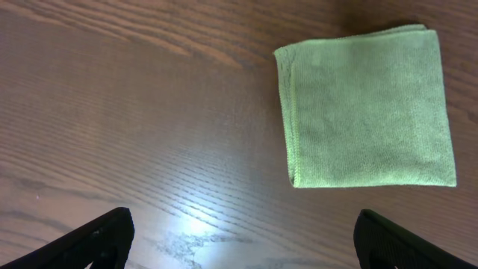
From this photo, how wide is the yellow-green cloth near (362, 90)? 0.149 m or so.
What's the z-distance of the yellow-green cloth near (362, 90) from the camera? I'd estimate 0.238 m.
